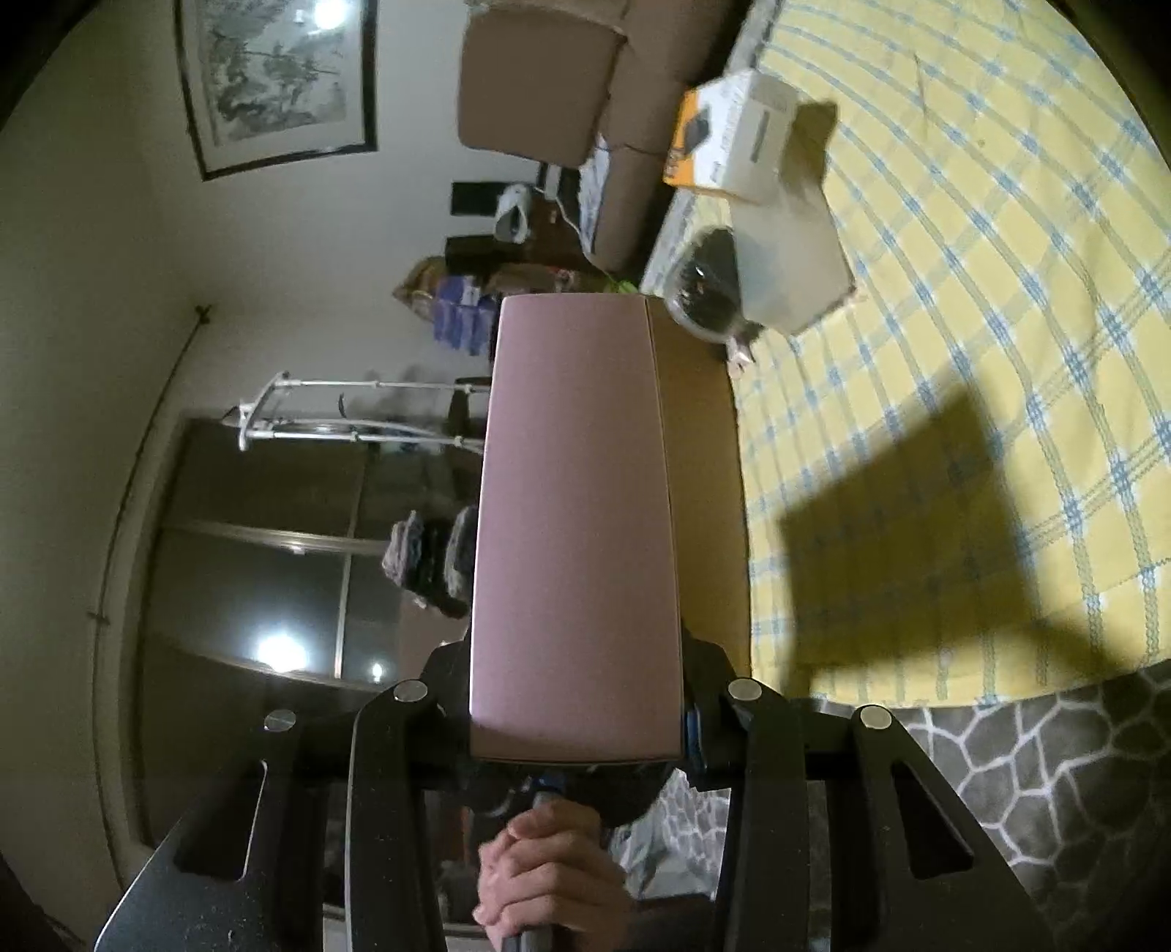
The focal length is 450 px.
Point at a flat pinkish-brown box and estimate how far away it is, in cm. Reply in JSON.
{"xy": [579, 513], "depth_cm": 9.6}
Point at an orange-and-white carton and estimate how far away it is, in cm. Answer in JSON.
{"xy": [732, 140], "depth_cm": 22.0}
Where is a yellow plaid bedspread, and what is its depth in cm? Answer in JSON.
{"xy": [952, 381], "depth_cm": 15.4}
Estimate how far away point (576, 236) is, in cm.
122.1
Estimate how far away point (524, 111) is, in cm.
115.2
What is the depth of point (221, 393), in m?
1.786
